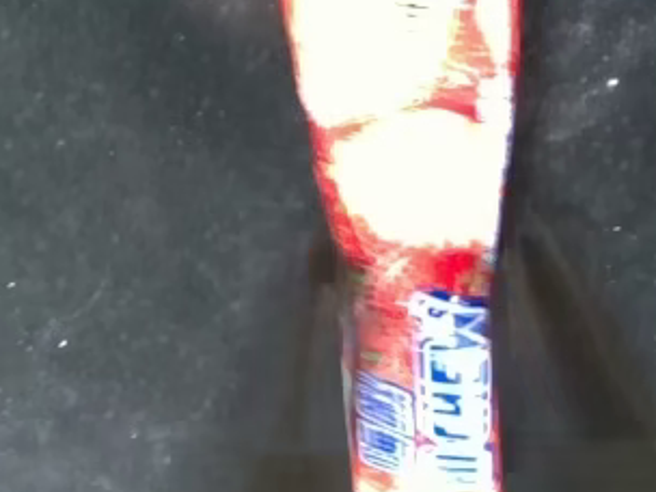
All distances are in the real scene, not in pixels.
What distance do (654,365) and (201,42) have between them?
10.7 cm

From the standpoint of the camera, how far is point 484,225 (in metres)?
0.101

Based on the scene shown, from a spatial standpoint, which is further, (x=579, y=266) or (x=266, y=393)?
(x=266, y=393)

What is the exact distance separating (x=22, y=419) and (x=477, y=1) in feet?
0.426

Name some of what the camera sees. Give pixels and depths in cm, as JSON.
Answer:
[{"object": "red snack bar", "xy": [411, 193], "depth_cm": 9.9}]

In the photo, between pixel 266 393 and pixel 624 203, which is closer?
pixel 624 203

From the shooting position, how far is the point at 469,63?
89 millimetres

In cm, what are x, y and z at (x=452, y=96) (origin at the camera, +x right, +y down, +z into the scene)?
(1.7, -2.0, 9.1)

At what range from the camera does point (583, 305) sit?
13.2 cm

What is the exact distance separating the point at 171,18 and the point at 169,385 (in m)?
0.076

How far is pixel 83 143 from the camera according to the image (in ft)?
0.391

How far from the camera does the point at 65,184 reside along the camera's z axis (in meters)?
0.123

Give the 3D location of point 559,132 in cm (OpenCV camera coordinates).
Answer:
(3.9, -1.9, 11.3)

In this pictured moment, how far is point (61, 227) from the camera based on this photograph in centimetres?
12.8

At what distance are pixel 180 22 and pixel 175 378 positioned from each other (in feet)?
0.241

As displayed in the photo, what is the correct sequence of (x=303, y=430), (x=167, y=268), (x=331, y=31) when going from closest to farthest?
(x=331, y=31)
(x=167, y=268)
(x=303, y=430)

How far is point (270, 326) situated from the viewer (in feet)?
0.454

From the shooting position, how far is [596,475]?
0.507 ft
